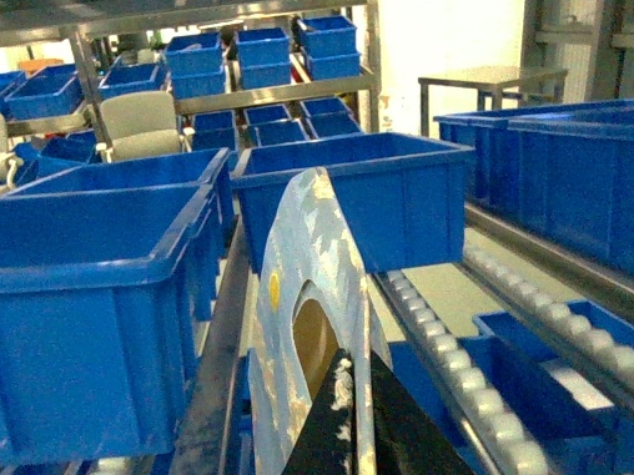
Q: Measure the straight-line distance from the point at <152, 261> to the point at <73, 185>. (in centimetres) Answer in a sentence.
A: Measured point to point, the point at <152, 261> and the point at <73, 185> are 65.7 cm apart.
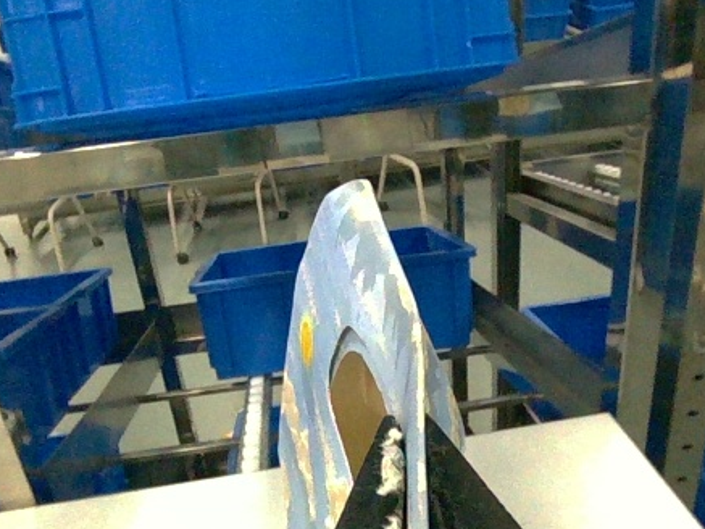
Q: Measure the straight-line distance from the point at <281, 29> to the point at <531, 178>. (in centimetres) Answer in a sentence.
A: Measured point to point, the point at <281, 29> and the point at <531, 178> are 83.1 cm apart.
